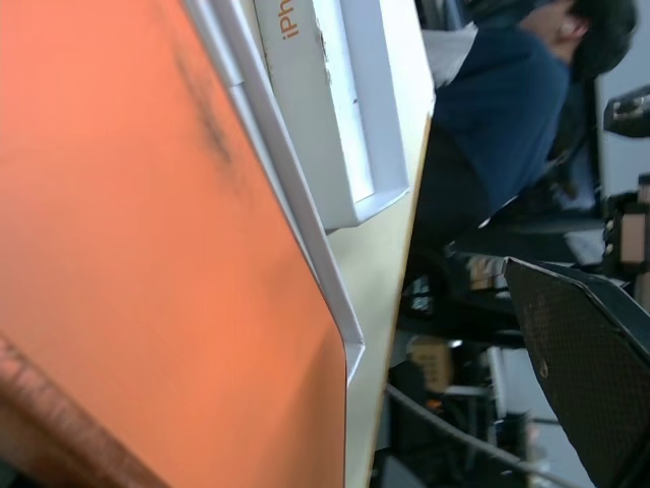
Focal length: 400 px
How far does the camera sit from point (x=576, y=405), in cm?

I'd estimate 7.1 centimetres.

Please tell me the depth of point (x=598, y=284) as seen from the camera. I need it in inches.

Maybe 2.9 inches.

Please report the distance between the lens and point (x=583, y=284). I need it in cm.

Close to 7.2 centimetres.

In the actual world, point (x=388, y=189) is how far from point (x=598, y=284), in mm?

Straight line: 234 millimetres.

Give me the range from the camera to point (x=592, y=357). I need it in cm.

It's 6.7 centimetres away.

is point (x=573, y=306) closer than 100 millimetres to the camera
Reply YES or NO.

YES

